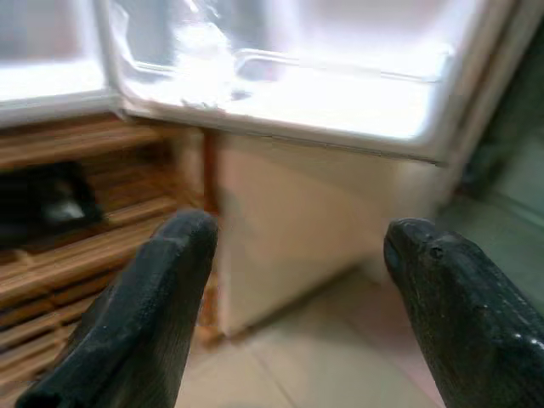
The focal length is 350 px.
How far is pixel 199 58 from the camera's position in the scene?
33.8 cm

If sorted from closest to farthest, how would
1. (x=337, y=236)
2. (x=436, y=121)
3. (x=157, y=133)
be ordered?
1. (x=436, y=121)
2. (x=157, y=133)
3. (x=337, y=236)

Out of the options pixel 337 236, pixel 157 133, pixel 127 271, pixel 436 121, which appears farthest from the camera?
pixel 337 236

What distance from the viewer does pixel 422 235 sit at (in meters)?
0.08

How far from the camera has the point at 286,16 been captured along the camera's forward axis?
35.1 cm

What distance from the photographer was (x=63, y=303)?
1.890 ft

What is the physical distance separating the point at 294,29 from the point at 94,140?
27.7 centimetres

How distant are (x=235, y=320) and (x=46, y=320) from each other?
385mm

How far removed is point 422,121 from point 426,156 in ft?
0.13

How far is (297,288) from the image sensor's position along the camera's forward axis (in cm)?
89.0

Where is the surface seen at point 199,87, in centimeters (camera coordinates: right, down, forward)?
(-7.4, -11.4, 35.0)

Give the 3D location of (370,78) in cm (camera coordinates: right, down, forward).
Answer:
(10.3, -12.7, 35.9)

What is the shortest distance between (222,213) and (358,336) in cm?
55.8

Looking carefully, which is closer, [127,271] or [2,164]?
[127,271]

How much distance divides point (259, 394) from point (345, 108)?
0.71m

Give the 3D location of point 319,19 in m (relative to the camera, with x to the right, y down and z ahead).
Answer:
(0.048, -0.181, 0.346)

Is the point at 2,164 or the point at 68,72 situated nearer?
the point at 2,164

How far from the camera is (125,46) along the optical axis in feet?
1.13

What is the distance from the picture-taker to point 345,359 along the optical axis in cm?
86.4

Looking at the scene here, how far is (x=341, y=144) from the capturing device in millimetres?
351

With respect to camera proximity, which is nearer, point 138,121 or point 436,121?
point 436,121

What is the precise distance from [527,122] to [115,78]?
41.33 inches

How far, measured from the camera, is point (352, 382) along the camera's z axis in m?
0.83
